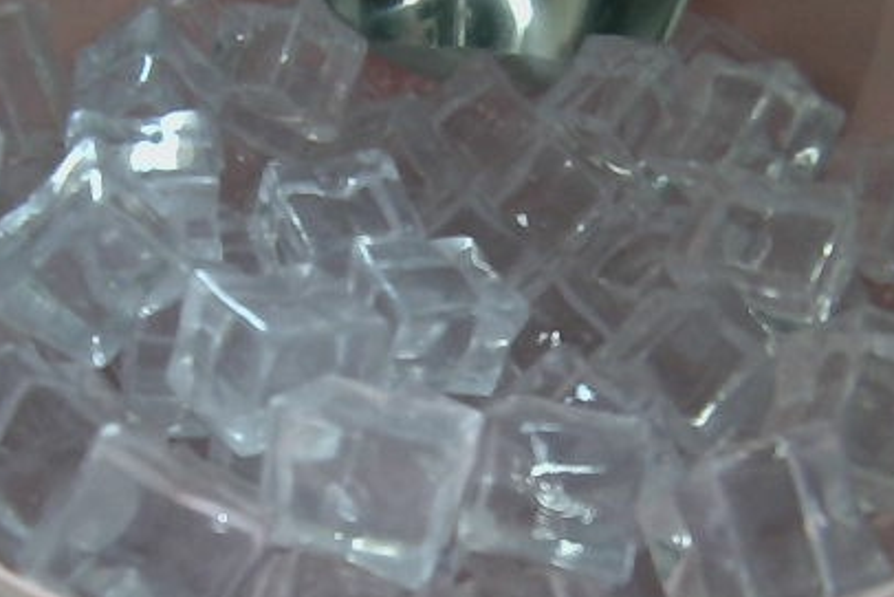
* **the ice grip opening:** 2.7 cm
